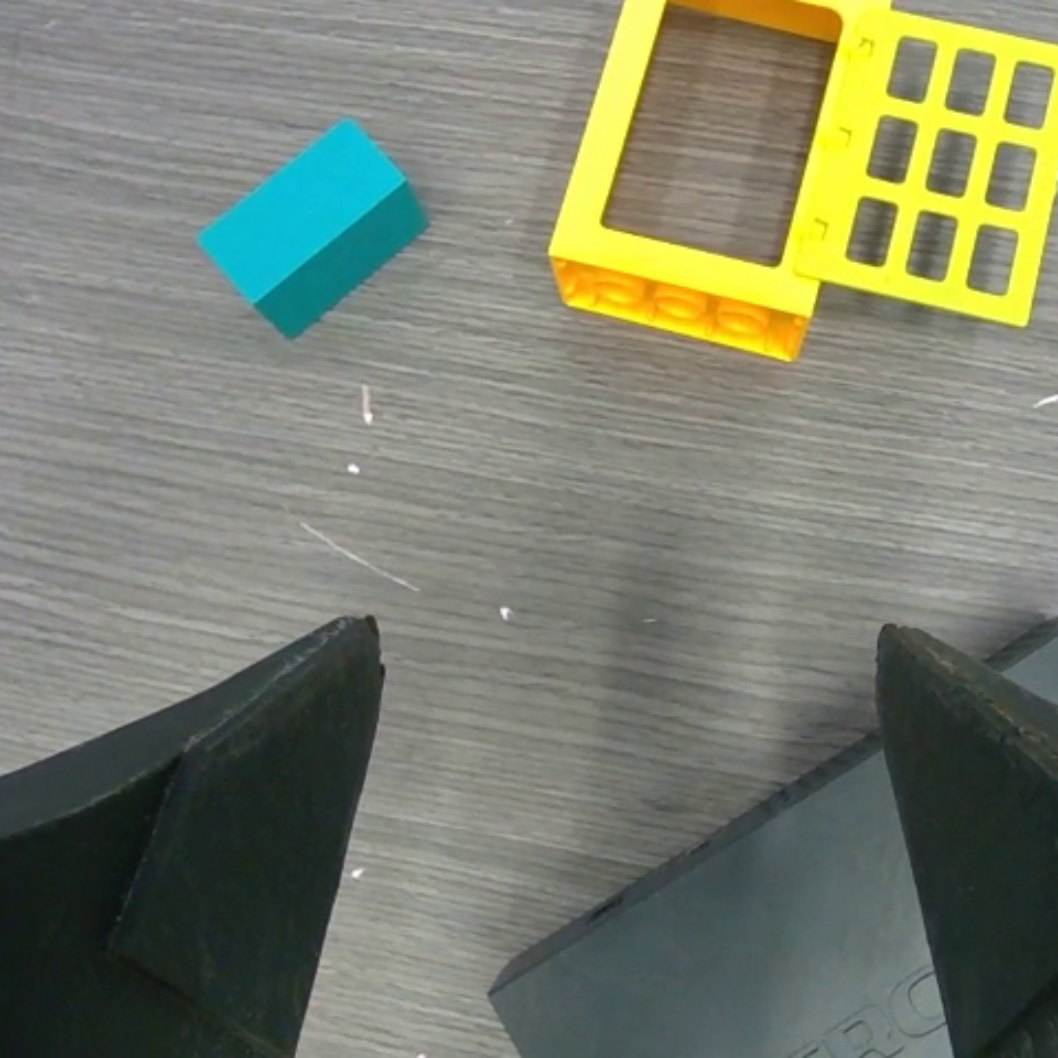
How long is the teal block, measured along its longest visible side?
a) 2.4 centimeters b) 4.9 centimeters
Answer:
b
Depth estimate for the teal block, please.
a) 51.4 centimeters b) 15.8 centimeters c) 34.7 centimeters d) 23.4 centimeters
Answer:
d
